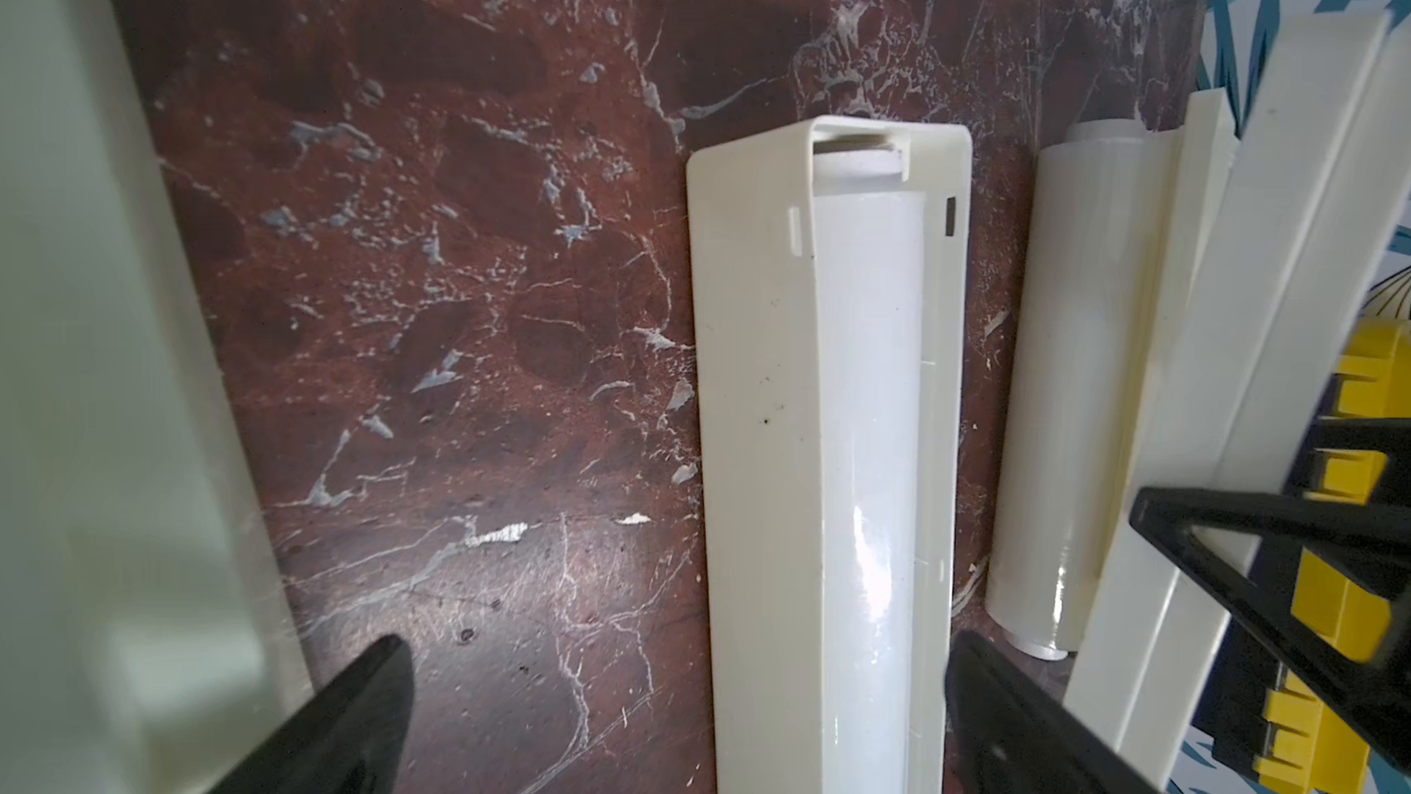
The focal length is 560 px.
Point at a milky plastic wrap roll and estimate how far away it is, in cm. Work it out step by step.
Location: (1102, 186)
Edge pixels: (1033, 655), (1112, 120)
Size in the image = sqrt((1112 - 1033)**2 + (655 - 120)**2) = 541 px
True size ~ 32.2 cm
Depth = focal length * true size / size in the image = 560 * 32.2 / 541 = 33.3 cm
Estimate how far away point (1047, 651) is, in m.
0.371
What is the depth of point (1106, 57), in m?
0.424
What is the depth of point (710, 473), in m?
0.232
